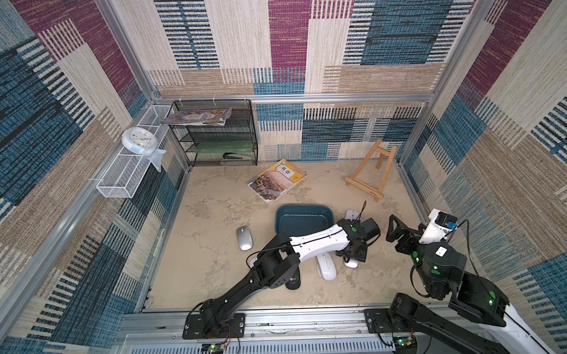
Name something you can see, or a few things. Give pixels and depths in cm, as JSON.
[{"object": "magazine on shelf top", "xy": [216, 116], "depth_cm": 88.7}, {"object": "white round clock", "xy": [142, 141], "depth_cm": 76.6}, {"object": "small wooden easel", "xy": [358, 184], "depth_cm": 106.5}, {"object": "black stapler on shelf", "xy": [227, 155], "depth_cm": 111.5}, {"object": "black wire mesh shelf", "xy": [233, 143], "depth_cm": 113.8}]
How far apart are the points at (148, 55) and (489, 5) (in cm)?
115.9
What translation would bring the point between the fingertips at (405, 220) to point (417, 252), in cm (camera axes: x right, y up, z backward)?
-2.5, -5.9, 10.6
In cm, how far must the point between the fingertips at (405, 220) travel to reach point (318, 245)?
26.8
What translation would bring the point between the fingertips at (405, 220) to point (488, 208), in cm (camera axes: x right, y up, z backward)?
32.1, 2.5, -8.7
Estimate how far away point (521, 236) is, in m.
0.638
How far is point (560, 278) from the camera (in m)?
0.549
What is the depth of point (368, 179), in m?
1.154
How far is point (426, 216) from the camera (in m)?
1.061
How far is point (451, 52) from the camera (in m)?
0.835
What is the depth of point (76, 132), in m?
0.608
